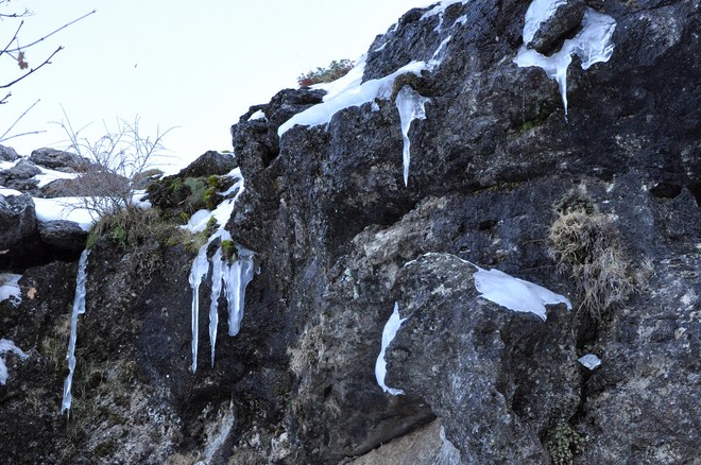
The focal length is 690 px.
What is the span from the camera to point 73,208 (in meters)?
9.97

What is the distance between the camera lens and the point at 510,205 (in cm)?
595

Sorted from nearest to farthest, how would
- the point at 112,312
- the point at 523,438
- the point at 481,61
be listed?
the point at 523,438
the point at 481,61
the point at 112,312

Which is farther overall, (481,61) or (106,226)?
(106,226)

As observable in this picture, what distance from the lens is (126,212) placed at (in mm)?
9847

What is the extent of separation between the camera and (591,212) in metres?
5.51

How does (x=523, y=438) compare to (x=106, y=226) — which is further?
(x=106, y=226)

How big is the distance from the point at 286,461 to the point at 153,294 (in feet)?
9.75

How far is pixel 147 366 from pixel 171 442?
1039mm

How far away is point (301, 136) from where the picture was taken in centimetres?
728

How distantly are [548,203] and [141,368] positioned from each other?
574 cm

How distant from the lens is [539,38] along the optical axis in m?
5.96

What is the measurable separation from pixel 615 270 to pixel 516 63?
6.81 feet

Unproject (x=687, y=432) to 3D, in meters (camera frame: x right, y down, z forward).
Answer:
(2.16, 1.28, 4.35)

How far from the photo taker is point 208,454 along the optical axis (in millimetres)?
8229

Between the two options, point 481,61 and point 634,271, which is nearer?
point 634,271

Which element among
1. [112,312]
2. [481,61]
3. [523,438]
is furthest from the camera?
[112,312]

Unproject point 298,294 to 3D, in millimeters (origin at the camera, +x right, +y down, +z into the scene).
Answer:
(-592, 716, 7951)

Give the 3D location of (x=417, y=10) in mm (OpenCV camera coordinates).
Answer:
(734, -2419, 7452)

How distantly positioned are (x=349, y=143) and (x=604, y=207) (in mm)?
2542

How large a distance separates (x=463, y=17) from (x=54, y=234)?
6.32m

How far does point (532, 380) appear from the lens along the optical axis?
4.86 m

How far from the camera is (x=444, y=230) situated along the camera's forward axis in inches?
245
